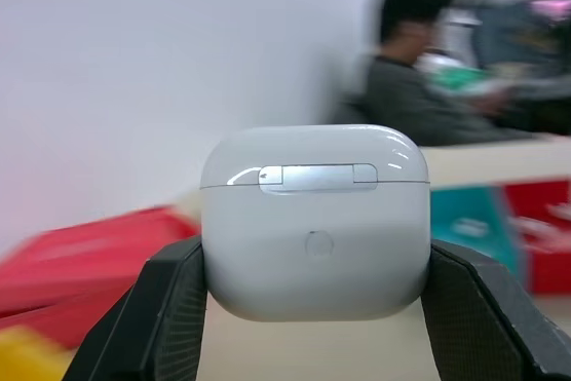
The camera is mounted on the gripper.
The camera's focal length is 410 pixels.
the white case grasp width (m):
0.05
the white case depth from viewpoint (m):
0.09
